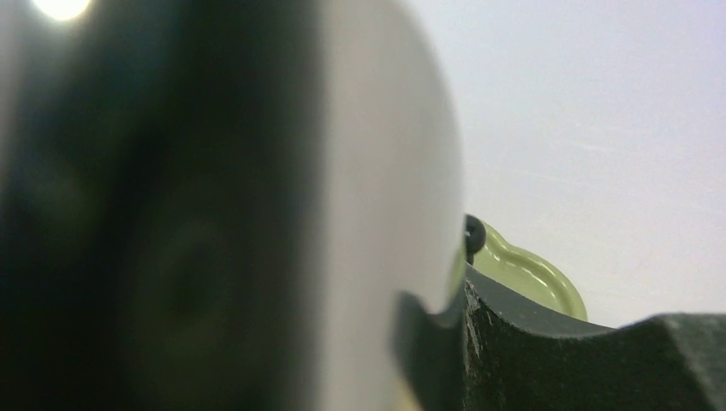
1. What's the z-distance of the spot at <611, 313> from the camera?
49.0cm
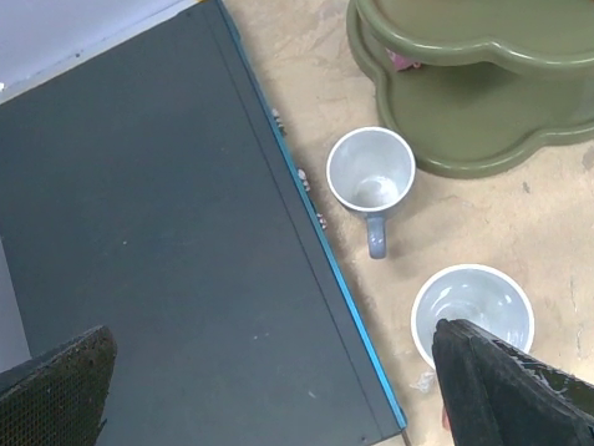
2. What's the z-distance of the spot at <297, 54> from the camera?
55.3cm
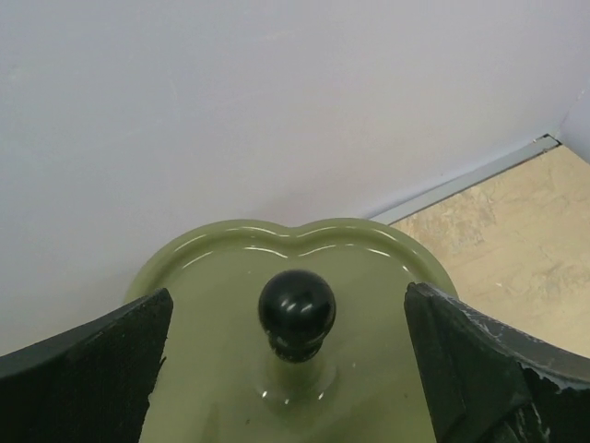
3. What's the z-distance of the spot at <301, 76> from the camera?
35.4cm
